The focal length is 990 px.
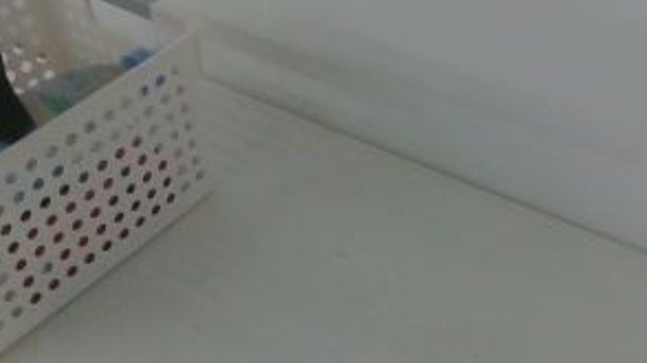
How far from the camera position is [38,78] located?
2.692ft

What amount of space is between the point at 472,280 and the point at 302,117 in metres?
0.239

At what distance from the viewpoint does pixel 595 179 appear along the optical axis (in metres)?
0.685

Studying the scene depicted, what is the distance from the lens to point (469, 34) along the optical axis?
2.239 feet

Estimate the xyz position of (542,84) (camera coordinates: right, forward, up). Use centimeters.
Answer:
(14.7, 66.7, 6.5)

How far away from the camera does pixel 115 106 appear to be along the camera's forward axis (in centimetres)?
65.4

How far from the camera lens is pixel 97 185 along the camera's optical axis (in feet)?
2.202

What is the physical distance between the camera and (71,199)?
656 mm

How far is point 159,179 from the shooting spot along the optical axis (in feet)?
2.386

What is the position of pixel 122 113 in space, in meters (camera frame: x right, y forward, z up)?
(-0.131, 0.663, 0.044)

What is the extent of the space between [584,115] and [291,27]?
0.827 feet

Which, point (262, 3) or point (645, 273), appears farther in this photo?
point (262, 3)

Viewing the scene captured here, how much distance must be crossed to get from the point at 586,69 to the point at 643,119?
0.049m

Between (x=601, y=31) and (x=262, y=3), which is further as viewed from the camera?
(x=262, y=3)

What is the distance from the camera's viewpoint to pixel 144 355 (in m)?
0.657

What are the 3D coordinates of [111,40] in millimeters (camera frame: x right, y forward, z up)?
(-161, 780, 106)

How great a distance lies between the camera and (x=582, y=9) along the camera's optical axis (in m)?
0.614

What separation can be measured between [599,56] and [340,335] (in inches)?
9.65

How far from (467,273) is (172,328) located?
0.207 m

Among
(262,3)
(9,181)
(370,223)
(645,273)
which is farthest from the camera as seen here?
(262,3)

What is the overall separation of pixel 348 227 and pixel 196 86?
14.9 cm

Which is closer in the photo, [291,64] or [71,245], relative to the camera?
[71,245]

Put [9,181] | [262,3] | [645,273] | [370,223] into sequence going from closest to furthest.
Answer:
[9,181]
[645,273]
[370,223]
[262,3]
